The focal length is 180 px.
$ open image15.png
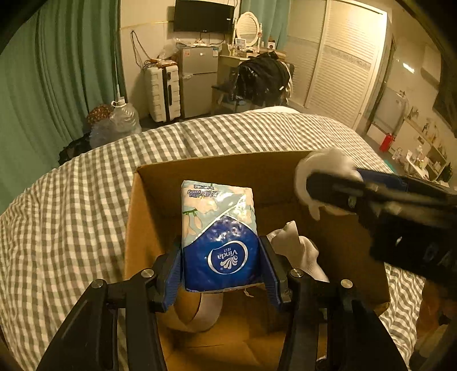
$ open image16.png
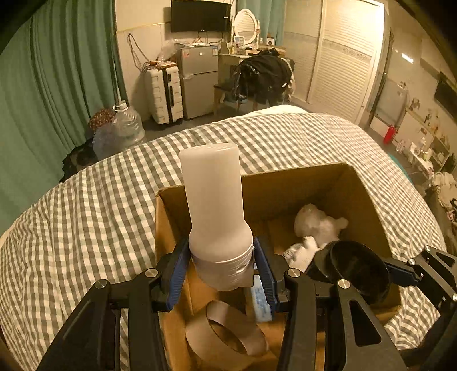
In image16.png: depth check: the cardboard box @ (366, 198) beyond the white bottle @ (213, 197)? Yes
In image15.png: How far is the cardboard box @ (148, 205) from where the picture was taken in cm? It's 16.8 centimetres away.
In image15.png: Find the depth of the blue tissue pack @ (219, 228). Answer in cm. The blue tissue pack @ (219, 228) sits about 10.2 centimetres away.
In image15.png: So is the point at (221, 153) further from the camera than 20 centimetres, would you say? Yes
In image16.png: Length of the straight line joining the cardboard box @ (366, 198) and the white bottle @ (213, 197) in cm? Best guess: 17.9 centimetres.
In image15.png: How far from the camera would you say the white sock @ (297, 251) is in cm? The camera is 16.3 centimetres from the white sock @ (297, 251).
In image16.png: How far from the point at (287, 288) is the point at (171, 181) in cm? Straight line: 23.8 centimetres.
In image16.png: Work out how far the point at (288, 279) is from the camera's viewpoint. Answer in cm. Roughly 7.2 centimetres.
